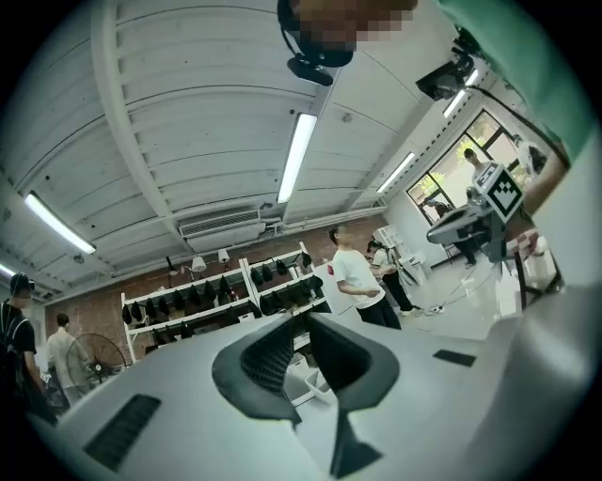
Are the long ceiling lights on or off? On
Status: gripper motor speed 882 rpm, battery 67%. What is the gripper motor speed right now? The gripper motor speed is 882 rpm.
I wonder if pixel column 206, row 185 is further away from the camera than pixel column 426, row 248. No.
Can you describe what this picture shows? A fisheye view past dark gripper jaws shows a bright room with several people, white shelves holding rows of dark items, and a white ceiling with long lights.
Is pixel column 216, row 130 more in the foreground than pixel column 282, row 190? Yes.
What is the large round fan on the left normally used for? Moving air to cool people
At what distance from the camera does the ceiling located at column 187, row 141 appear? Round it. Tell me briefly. The ceiling located at column 187, row 141 sits 1.1 m from the camera.
